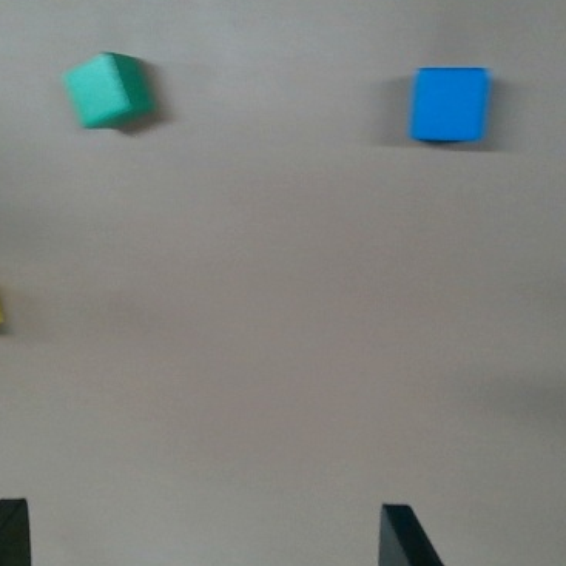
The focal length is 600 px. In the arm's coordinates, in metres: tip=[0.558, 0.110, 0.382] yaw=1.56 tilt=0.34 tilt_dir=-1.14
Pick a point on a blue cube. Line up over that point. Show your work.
Blue cube: at (451, 96)
Spot straight below the gripper: (369, 258)
Gap right in the image ≈ 0.059 m
Gap up in the image ≈ 0.130 m
Image right, in the arm's axes = (cos(yaw), sin(yaw)) = (cos(1.56), sin(1.56)) = (0.011, 1.000)
Image up, in the arm's axes = (-sin(yaw), cos(yaw)) = (-1.000, 0.011)
Move = gap right · image right + gap up · image up = 0.059 · (0.011, 1.000) + 0.130 · (-1.000, 0.011) = (-0.129, 0.060) m
Goal = tip + move = (0.558, 0.110) + (-0.129, 0.060) = (0.429, 0.170) m
Length of the move = √((-0.129)² + 0.060²) = 0.142 m
Already lined up (within 0.02 m)? 0.142 ≥ 0.02, so no
